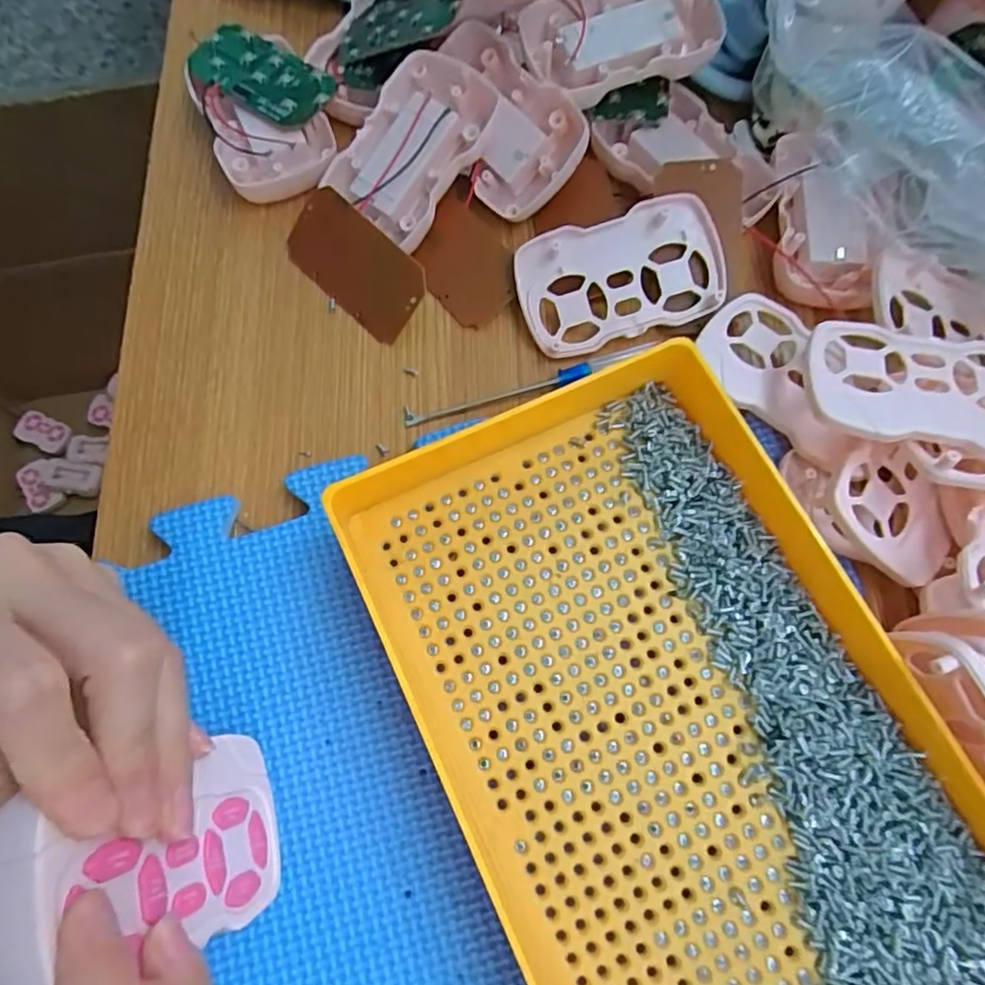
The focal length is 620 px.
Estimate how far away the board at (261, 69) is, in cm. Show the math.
Edge pixels: (197, 44), (322, 107)
Real span ≈ 6.8 cm
Apparent span = √((322 - 197)² + (107 - 44)²) = 140 px
Distance = focal length · real span / apparent span = 620 · 6.8 / 140 = 30.1 cm
